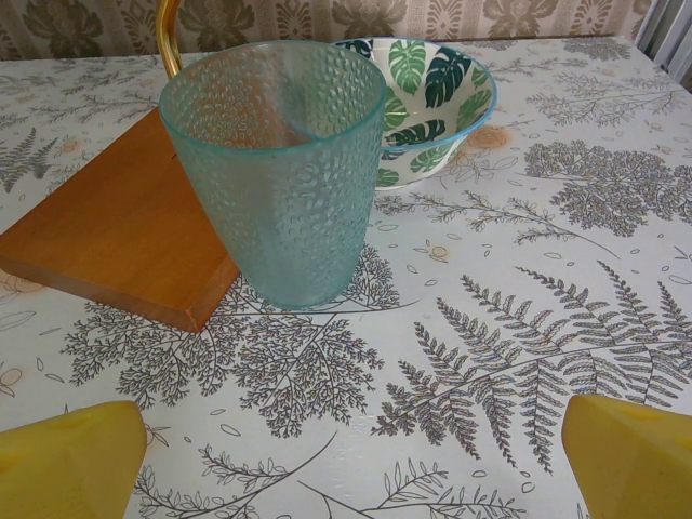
Which sideways error, left or right from the camera's view, does the gripper have when the orange-brown packet at (120, 227) is the reference?

right

Suppose a cable pulls the teal cup and the orange-brown packet at (120, 227) toward the lens at the same speed. Does the teal cup arrive first?

yes

Is there more horizontal room between the orange-brown packet at (120, 227) and the left edge of the photo than between it and the right edge?

no

If the two objects were slid sideways until they lined up along the camera's line of sight, which would block the other from view, the orange-brown packet at (120, 227) or the teal cup?

the teal cup

